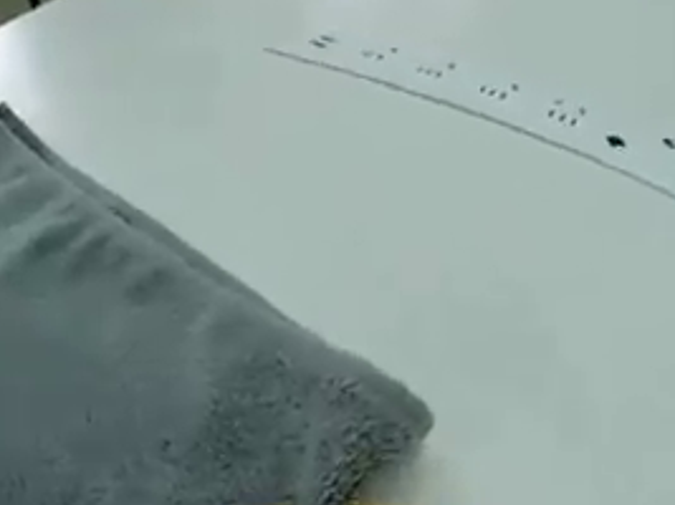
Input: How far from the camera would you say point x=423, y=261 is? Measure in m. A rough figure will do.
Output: About 0.20 metres from the camera.
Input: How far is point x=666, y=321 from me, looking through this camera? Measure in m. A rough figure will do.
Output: It's roughly 0.17 metres from the lens.
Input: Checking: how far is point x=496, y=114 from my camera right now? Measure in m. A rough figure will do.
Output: Looks like 0.27 metres.
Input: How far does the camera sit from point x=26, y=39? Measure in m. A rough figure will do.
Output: Roughly 0.48 metres from the viewpoint.
